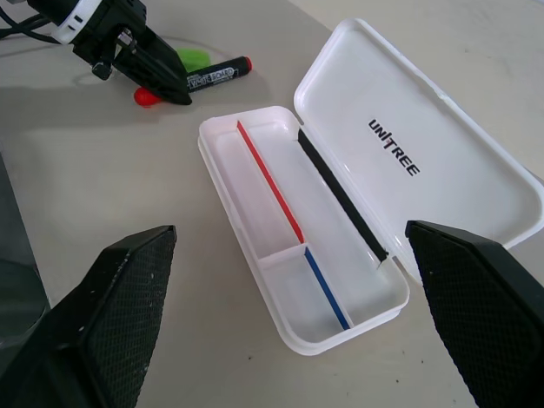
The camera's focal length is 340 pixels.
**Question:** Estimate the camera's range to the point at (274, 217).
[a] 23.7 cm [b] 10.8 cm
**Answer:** a

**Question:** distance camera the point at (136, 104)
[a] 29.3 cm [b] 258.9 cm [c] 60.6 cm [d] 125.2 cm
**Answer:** a

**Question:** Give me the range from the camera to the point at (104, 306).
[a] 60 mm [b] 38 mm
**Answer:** a

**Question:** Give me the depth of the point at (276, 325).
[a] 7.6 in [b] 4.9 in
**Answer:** a

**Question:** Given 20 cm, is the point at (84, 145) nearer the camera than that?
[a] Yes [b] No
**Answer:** b

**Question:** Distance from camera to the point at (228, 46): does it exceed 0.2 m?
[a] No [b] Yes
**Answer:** b

